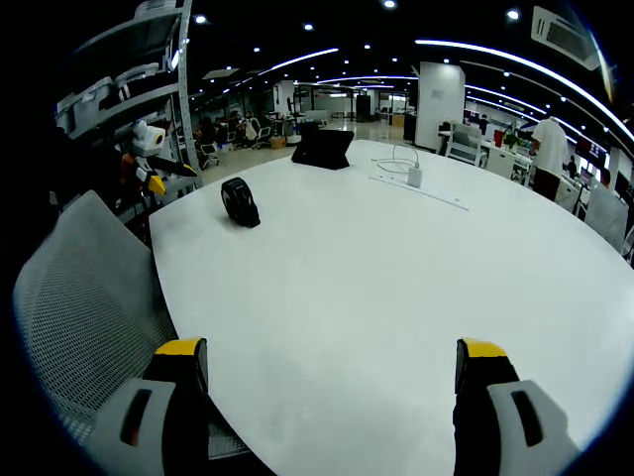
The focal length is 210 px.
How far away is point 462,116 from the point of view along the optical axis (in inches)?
149.39

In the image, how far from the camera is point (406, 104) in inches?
187.00

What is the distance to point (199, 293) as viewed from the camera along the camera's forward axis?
0.849ft

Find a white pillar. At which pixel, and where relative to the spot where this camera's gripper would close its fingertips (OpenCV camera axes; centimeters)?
[440, 94], offset (295.5, -388.3, 367.7)

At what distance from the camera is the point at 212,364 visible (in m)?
0.176

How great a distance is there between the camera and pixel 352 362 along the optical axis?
0.603ft

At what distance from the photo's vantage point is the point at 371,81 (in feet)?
16.417

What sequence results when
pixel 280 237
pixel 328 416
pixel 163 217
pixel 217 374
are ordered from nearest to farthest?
pixel 328 416, pixel 217 374, pixel 280 237, pixel 163 217

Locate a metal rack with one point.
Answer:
(139, 89)

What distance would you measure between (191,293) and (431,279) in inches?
13.61

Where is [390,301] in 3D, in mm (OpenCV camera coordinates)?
(80, 72, 242)

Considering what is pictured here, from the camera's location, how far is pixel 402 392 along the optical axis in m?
0.152

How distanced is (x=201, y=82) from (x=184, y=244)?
697.3cm

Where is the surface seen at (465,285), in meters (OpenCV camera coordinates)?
(0.200, 0.060, 0.249)

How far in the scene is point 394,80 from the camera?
469.4 cm

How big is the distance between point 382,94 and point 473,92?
2.852 m

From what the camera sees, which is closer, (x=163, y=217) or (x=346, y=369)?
(x=346, y=369)

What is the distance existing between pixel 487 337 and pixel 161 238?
24.70 inches

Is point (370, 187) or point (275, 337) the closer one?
point (275, 337)
